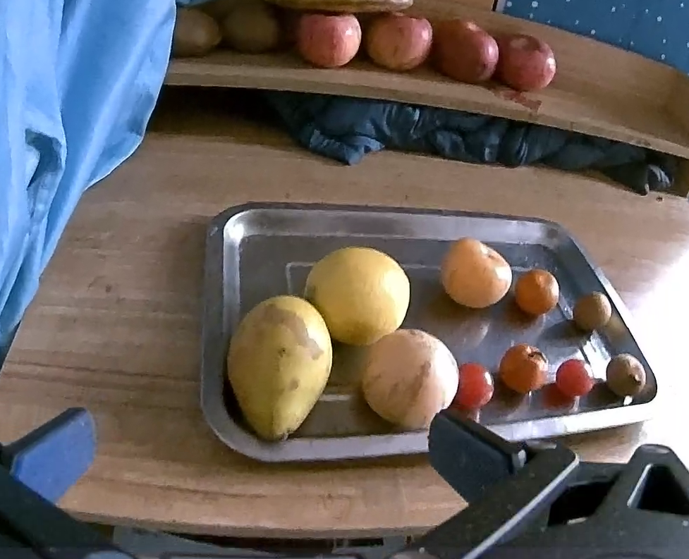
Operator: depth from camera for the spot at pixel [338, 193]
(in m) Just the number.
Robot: 0.425
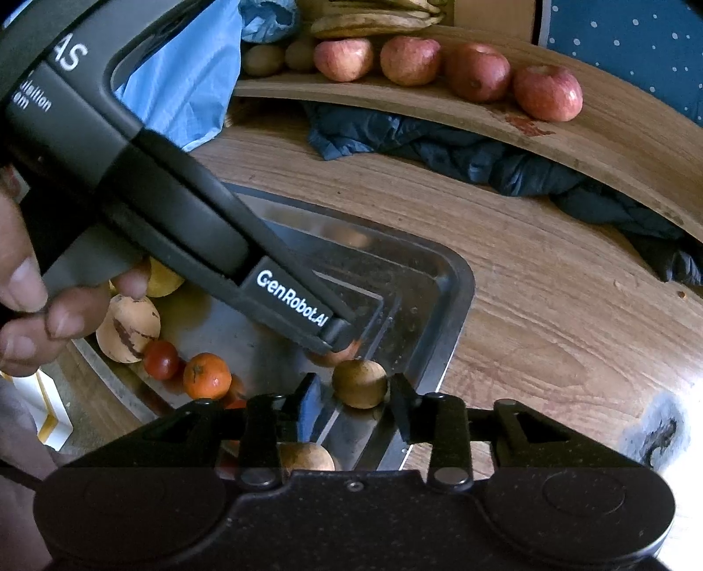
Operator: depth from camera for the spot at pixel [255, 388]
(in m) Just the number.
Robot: 0.185
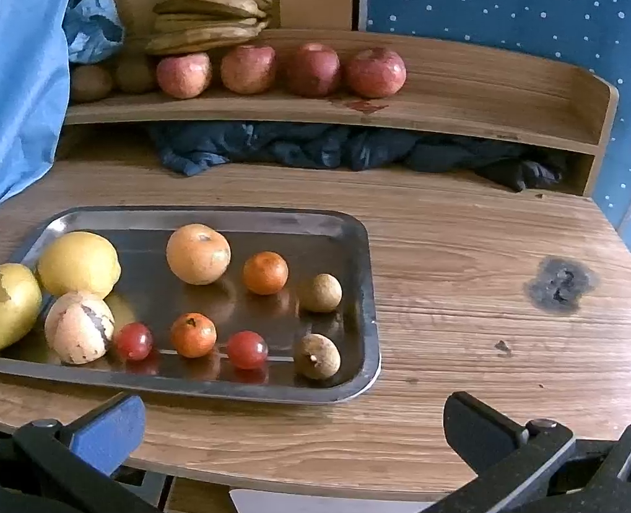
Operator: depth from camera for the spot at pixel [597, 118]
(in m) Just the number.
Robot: 0.449
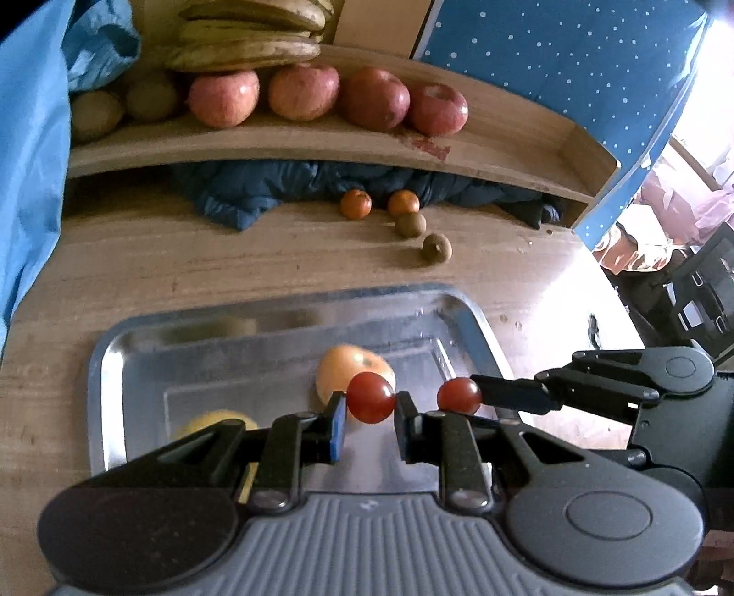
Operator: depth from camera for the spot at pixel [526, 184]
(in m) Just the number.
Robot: 0.348
